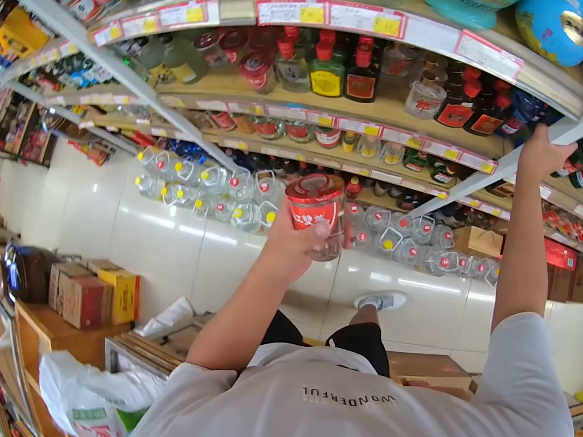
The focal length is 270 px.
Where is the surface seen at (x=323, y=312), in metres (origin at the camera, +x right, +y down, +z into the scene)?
(0.175, 0.515, 1.417)

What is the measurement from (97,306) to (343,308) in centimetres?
151.4

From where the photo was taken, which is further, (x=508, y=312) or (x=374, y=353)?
(x=374, y=353)

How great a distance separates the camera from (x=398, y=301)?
1313mm

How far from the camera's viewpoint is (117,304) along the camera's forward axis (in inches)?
55.67

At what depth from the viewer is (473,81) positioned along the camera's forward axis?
352 mm

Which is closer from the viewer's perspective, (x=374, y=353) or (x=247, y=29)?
(x=247, y=29)

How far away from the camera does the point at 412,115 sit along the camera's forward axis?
1.658ft

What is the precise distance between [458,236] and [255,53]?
4.029ft

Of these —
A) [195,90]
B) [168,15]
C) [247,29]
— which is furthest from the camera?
[195,90]

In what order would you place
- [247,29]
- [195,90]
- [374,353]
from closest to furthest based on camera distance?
[247,29]
[195,90]
[374,353]

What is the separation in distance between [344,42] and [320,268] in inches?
44.95

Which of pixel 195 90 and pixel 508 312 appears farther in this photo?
pixel 195 90

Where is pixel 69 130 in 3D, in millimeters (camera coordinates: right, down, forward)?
(-1340, -535, 1160)

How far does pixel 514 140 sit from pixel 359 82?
410 mm

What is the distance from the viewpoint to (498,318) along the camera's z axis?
12.46 inches

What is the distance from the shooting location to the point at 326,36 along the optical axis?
0.402 m

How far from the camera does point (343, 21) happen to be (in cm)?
25.8

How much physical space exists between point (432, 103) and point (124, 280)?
178.6 cm

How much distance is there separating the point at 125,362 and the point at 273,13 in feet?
3.550

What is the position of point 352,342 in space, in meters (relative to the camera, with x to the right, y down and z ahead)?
(0.196, 0.404, 0.804)

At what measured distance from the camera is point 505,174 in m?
0.472

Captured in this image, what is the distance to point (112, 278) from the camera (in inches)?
54.97
